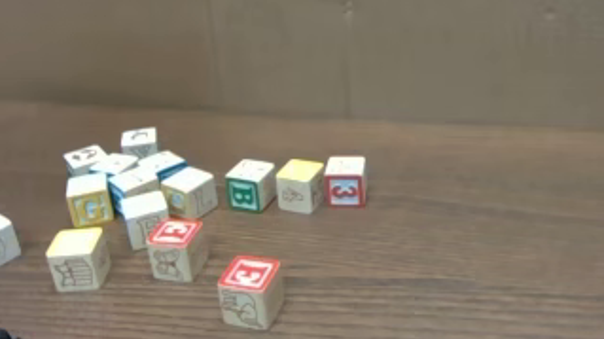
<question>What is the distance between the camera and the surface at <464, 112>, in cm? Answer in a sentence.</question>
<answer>The surface at <464, 112> lies at roughly 60.8cm from the camera.</answer>
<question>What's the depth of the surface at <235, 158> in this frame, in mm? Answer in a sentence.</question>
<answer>The estimated depth of the surface at <235, 158> from the camera is 593mm.</answer>
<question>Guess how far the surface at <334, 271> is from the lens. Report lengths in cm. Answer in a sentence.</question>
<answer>The distance from the camera to the surface at <334, 271> is 42.3cm.</answer>
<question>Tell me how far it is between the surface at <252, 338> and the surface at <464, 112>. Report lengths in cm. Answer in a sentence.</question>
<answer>Measured in 3D, the distance from the surface at <252, 338> to the surface at <464, 112> is 34.1cm.</answer>
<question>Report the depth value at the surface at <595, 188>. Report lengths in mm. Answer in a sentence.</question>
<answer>The surface at <595, 188> has a depth from the camera of 485mm.</answer>
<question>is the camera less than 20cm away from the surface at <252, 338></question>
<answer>No</answer>
